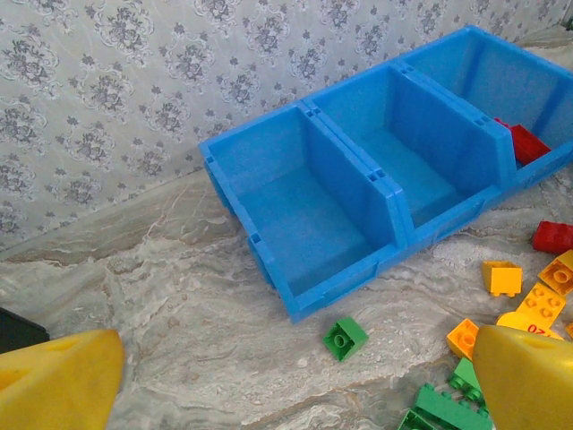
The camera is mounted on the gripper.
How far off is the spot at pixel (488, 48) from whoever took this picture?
About 519mm
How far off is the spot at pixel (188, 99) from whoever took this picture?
About 513mm
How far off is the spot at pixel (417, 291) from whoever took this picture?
About 416mm
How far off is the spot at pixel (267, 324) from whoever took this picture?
About 416mm
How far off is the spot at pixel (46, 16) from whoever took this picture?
About 376mm
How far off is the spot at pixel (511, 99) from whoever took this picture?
About 522mm
